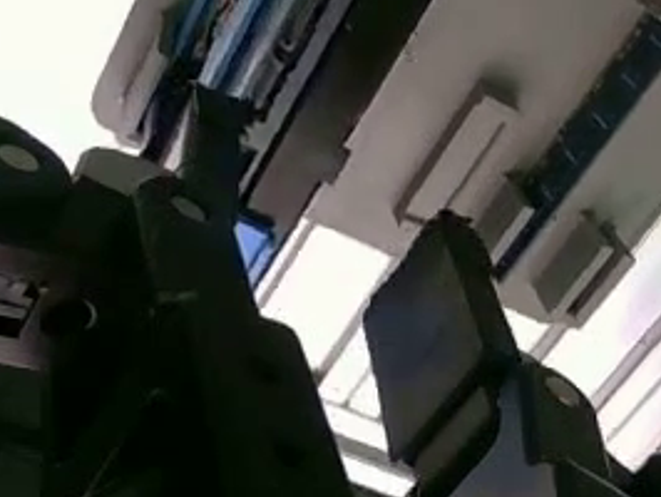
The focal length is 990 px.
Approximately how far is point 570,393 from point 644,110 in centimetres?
26.6

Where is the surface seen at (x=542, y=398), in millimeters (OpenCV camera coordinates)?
(25, 18, 118)

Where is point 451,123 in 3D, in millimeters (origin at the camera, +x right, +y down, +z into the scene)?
(42, -45, 358)

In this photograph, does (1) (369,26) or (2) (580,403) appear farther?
(1) (369,26)

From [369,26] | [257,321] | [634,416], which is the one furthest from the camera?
[634,416]

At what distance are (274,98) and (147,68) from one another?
140 millimetres

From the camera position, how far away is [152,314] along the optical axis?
9.6 centimetres

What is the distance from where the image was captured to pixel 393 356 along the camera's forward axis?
14.4cm

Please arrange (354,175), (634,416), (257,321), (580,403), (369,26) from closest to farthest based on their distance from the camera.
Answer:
(257,321) → (580,403) → (369,26) → (354,175) → (634,416)

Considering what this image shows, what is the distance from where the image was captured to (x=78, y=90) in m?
0.35

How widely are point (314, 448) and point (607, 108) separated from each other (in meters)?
0.29

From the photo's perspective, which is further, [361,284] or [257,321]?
[361,284]

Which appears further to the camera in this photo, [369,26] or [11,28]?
[11,28]

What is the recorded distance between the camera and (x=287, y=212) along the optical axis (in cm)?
20.3

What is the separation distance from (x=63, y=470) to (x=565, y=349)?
0.35 metres

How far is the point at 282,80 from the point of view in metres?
0.19

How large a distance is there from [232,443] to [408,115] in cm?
28.7

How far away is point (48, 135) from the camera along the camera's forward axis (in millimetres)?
355

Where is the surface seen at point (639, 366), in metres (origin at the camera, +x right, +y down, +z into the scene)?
(0.133, 0.051, 0.436)

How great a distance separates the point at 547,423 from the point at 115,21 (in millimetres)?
264

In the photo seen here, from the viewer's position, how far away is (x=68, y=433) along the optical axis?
4.07 inches

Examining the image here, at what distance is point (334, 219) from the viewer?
0.37 m

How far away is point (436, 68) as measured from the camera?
0.35 m
